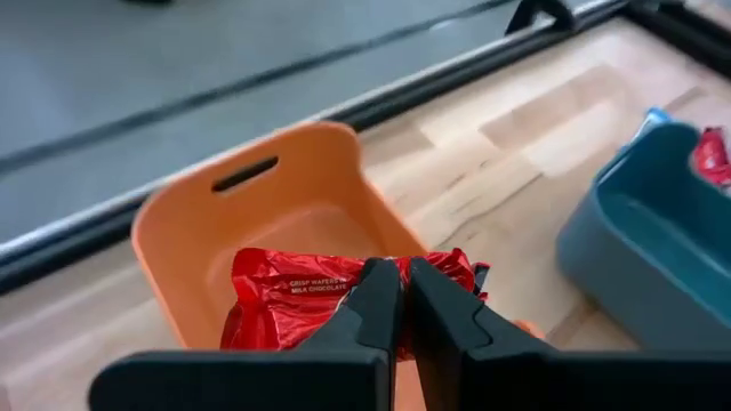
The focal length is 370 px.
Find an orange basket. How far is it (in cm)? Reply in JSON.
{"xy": [264, 211], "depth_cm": 26.4}
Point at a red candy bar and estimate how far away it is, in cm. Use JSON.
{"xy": [299, 299], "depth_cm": 11.4}
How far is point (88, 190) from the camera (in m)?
1.200
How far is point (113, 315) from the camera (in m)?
0.240
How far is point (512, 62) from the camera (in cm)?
42.5
